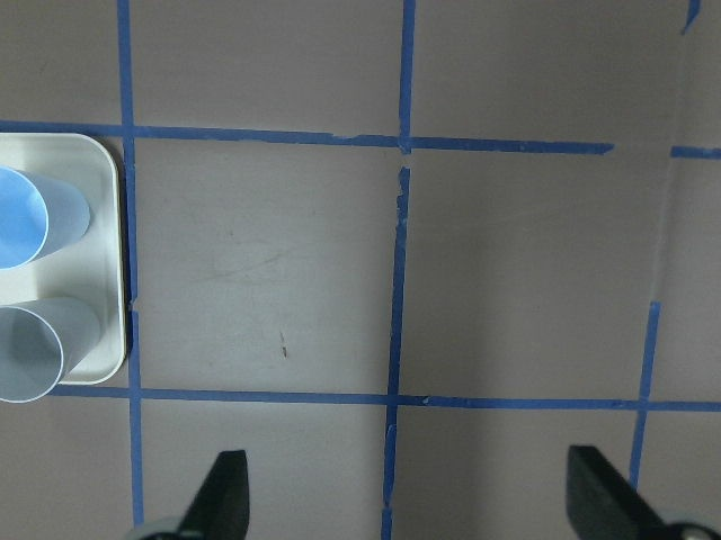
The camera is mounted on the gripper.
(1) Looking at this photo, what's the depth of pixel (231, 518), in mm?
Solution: approximately 128 mm
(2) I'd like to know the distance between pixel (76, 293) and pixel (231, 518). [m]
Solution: approximately 0.412 m
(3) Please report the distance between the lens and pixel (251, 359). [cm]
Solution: approximately 48.6 cm
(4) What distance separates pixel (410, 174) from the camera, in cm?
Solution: approximately 46.2 cm
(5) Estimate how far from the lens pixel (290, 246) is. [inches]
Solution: approximately 18.5 in
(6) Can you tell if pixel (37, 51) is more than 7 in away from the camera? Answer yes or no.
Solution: yes
